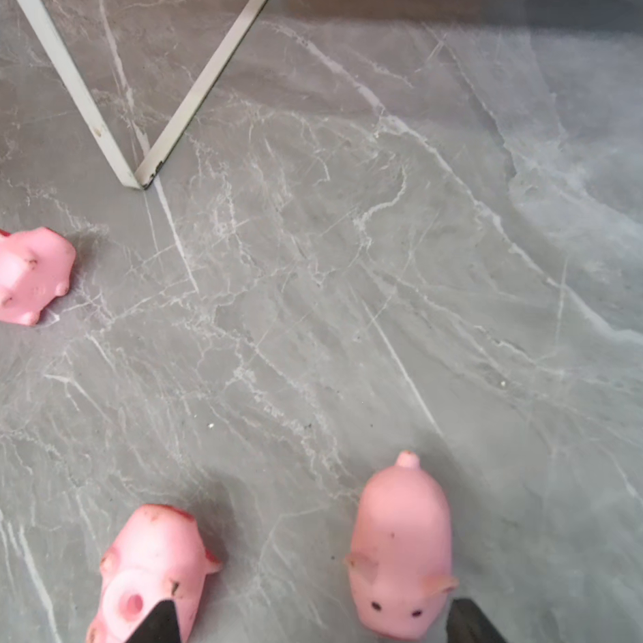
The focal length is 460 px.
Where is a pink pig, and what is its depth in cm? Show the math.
Pixel: (158, 562)
Edges: (100, 564), (197, 608)
Apparent span = √((197 - 100)² + (608 - 564)²) = 107 px
True span ≈ 3.2 cm
Distance from the camera = focal length · true span / apparent span = 460 · 3.2 / 107 = 13.8 cm
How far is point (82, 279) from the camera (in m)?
0.231
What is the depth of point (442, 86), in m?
0.255
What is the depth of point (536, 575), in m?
0.146
